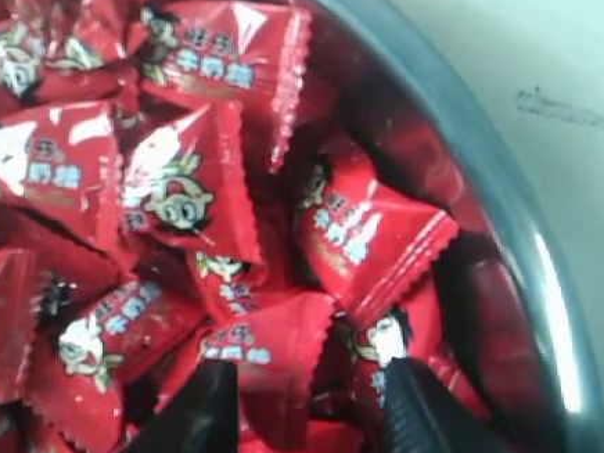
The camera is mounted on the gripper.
farther item, the surface at [442, 155] vs the surface at [514, 144]: surface at [514, 144]
farther item, the surface at [506, 317] vs the surface at [7, 20]: surface at [7, 20]
the surface at [457, 89] distance to camera (millimetres): 113
spatial distance the surface at [514, 144] to the surface at [532, 389] (millimetres): 55
the surface at [204, 11] depth (from camera) (millimetres): 129
the surface at [532, 389] range from camera (millimetres): 117
